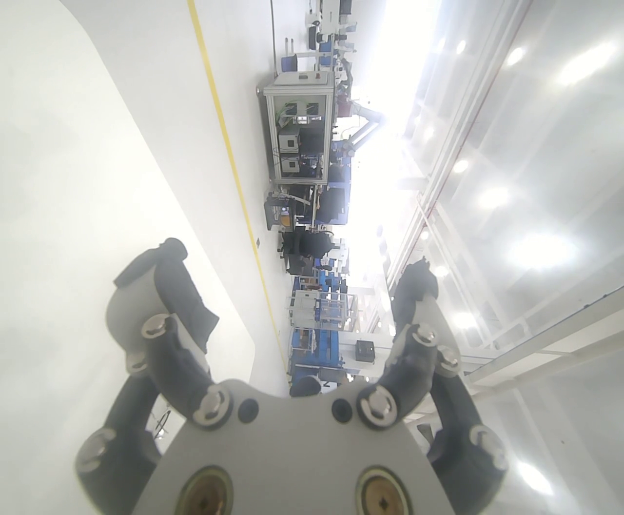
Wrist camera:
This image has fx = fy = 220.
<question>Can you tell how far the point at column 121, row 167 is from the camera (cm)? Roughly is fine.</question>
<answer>about 32 cm</answer>
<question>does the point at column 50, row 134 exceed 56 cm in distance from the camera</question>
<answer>no</answer>
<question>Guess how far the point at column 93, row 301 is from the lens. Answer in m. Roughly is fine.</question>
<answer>about 0.28 m</answer>
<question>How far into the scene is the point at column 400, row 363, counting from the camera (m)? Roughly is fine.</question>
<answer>about 0.08 m</answer>
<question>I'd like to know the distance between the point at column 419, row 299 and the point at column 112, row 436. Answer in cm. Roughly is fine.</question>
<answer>about 12 cm</answer>
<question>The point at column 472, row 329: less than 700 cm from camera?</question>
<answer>yes</answer>
